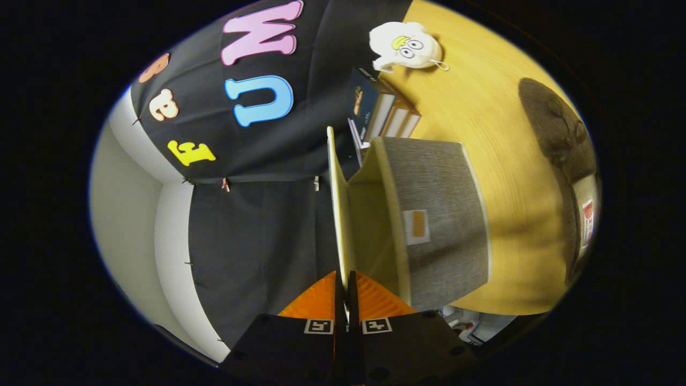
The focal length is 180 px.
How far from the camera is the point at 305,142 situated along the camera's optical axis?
929mm

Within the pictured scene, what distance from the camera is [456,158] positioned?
0.731 feet

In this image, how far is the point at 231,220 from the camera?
1025 millimetres

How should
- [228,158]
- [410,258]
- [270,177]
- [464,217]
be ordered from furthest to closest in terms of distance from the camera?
[270,177] > [228,158] > [464,217] > [410,258]

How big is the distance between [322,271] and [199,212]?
1073 mm

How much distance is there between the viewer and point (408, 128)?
37.3 cm

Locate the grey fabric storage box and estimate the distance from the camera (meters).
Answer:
(442, 220), 0.182 meters

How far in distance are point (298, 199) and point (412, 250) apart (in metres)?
1.059

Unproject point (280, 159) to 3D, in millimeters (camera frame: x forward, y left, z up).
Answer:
(1039, 430, 296)

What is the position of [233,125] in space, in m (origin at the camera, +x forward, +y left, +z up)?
(0.720, 0.609, 0.458)

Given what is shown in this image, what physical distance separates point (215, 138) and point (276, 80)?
0.565 metres

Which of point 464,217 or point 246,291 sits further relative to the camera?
point 246,291

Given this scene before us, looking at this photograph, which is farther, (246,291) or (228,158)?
(228,158)

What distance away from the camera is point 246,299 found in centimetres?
81.0

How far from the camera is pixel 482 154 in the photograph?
0.214m

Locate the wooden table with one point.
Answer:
[504,160]

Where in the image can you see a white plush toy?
(405, 47)

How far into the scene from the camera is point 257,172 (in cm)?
112.7

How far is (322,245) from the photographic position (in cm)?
104.0

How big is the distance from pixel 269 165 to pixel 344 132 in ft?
1.872

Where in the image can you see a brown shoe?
(563, 139)
